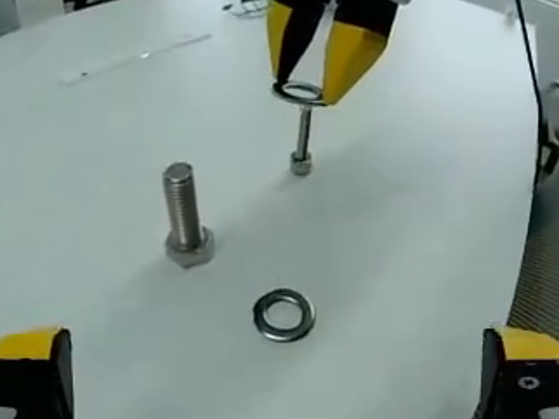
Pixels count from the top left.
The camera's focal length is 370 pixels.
- is the small washer at [283, 296] thinner than 2 centimetres across
Return a boolean.
- false
- Estimate how far the large bolt at [190, 244] lies from the small washer at [283, 296] in the physical scene. Answer in a sentence.
- The estimated distance from the large bolt at [190, 244] to the small washer at [283, 296] is 6.8 centimetres.
